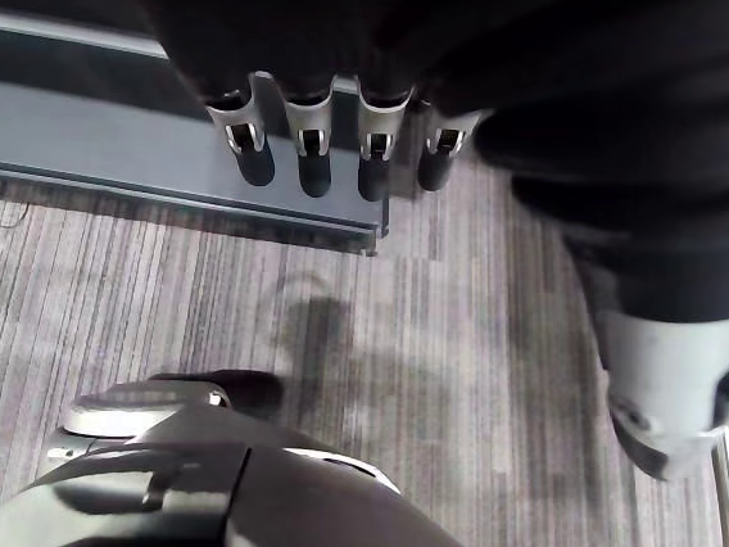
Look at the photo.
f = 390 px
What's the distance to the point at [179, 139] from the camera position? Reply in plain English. Approximately 0.478 meters.
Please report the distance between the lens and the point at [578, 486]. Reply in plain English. It's 0.667 meters away.
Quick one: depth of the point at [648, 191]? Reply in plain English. 0.068 meters from the camera.
